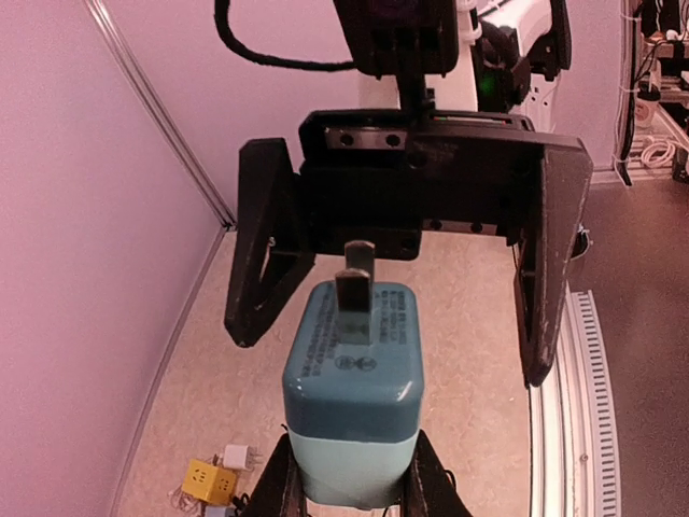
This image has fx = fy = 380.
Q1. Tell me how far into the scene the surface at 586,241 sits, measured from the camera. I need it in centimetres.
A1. 61.6 cm

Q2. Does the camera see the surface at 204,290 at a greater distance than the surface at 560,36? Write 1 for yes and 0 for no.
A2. 1

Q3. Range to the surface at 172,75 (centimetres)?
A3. 73.3 cm

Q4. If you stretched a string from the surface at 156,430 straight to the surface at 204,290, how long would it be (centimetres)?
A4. 34.8 cm

